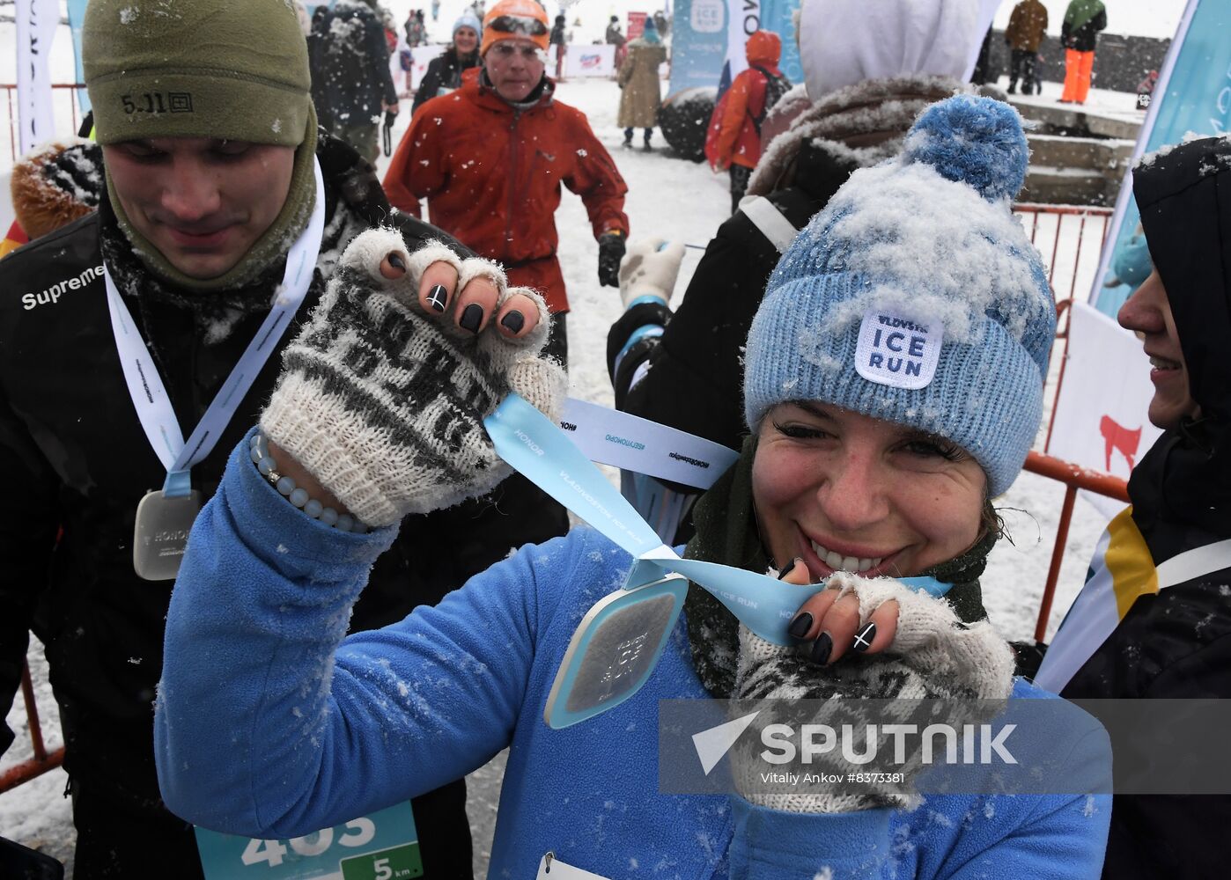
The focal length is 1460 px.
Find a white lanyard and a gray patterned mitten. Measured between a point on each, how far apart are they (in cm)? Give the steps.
White lanyard: at (238, 377), depth ≈ 120.6 cm
Gray patterned mitten: at (401, 386), depth ≈ 84.1 cm
Gap in the image plane ≈ 18.9 cm
Depth gap = 120.6 - 84.1 = 36.5 cm
Distance = sqrt(gap in the image plane^2 + depth gap^2) = sqrt(18.9^2 + 36.5^2) = 41.1 cm
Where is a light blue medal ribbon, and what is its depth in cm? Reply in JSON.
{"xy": [636, 534], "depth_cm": 86.3}
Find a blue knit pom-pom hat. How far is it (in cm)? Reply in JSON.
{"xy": [917, 294], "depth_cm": 94.3}
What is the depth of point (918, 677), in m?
0.87
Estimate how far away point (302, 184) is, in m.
1.29
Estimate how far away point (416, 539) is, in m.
1.33
